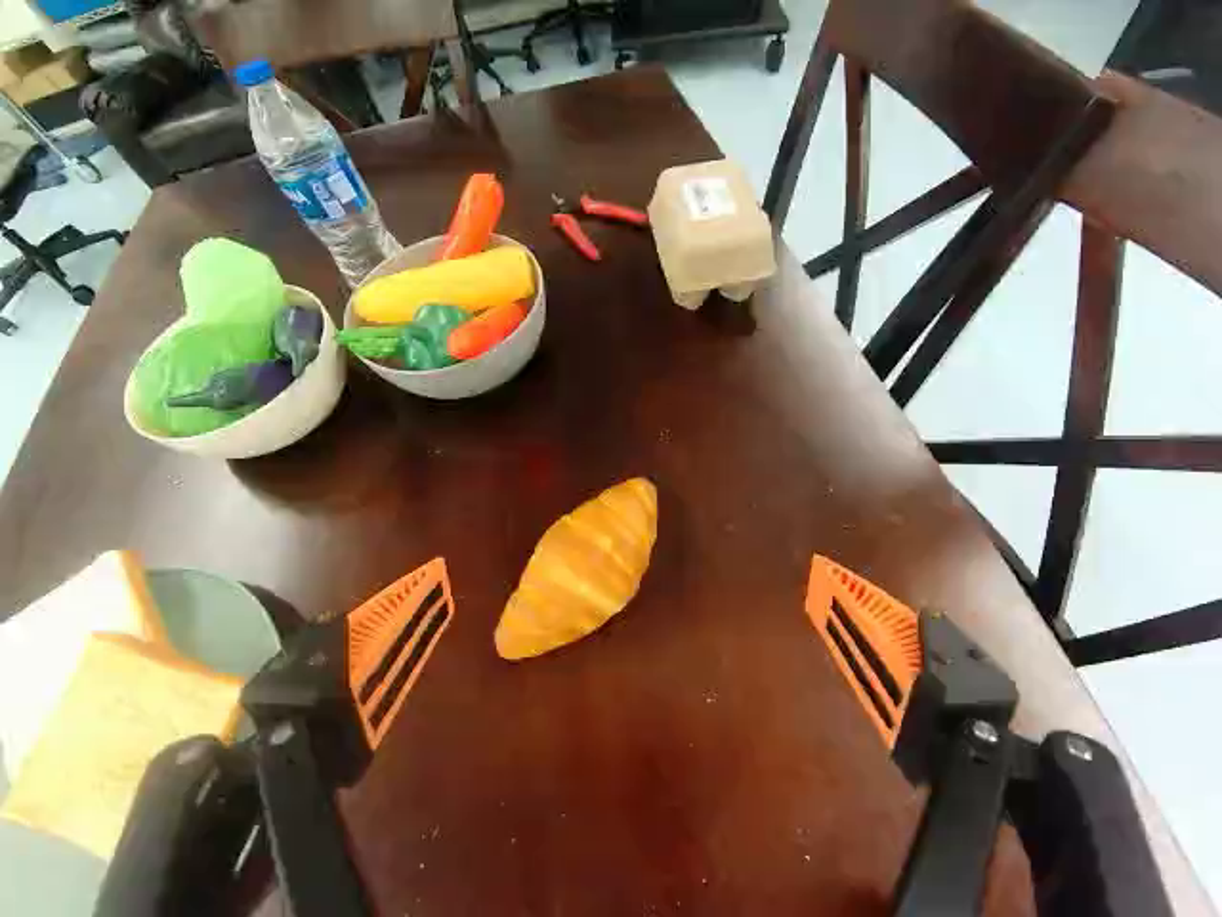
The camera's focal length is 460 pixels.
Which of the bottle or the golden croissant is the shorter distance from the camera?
golden croissant

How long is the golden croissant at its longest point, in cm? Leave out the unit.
13.6

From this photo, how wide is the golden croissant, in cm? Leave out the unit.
6.6

